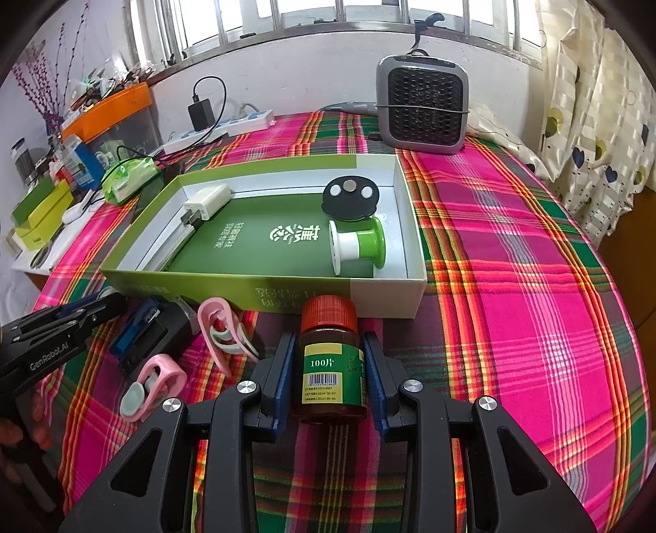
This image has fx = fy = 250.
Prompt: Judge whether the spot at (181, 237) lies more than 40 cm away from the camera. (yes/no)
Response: No

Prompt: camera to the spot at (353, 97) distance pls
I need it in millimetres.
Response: I'd say 456 mm.

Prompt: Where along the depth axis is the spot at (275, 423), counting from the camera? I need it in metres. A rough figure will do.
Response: Roughly 0.07 m from the viewpoint.

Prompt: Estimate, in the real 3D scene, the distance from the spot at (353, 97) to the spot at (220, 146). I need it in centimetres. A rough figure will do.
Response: Looks like 31 cm.

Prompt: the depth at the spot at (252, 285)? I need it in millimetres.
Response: It's about 128 mm away.

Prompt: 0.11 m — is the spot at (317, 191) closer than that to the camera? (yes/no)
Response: No

